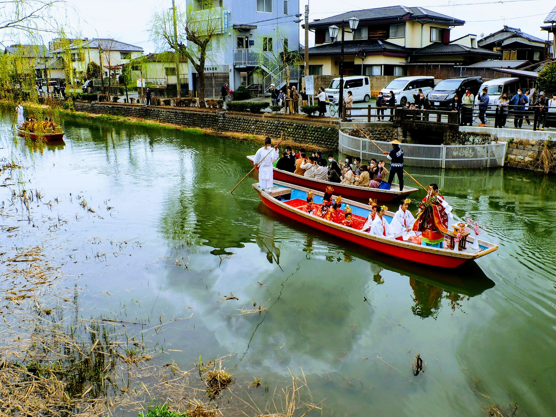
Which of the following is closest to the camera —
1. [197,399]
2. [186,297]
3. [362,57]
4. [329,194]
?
[197,399]

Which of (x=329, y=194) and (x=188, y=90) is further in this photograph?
(x=188, y=90)

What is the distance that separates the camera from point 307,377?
6.62 metres

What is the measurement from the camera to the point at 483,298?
8.64m

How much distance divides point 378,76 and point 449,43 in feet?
25.4

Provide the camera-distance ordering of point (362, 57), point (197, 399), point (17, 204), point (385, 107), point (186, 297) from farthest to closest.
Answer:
point (362, 57)
point (385, 107)
point (17, 204)
point (186, 297)
point (197, 399)

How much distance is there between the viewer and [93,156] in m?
23.7

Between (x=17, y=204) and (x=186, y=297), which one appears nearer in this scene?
(x=186, y=297)

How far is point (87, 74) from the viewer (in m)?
45.5

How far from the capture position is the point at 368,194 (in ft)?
44.3

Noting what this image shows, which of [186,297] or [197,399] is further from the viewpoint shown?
[186,297]

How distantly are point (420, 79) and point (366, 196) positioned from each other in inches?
623

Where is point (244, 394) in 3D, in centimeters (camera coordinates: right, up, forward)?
(-45, -252, 633)

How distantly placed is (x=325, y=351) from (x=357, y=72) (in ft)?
99.5

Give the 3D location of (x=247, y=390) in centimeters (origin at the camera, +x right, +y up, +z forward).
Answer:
(-41, -249, 640)

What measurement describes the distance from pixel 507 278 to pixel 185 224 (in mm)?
8409

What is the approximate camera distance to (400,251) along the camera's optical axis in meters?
9.76

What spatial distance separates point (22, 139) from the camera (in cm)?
2862

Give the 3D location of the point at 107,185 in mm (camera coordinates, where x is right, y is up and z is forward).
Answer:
(-6416, 878, 17566)

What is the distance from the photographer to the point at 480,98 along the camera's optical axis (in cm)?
1941

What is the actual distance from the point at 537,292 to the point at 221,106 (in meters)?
27.2

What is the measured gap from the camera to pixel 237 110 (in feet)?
100

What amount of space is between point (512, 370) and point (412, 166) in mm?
13461
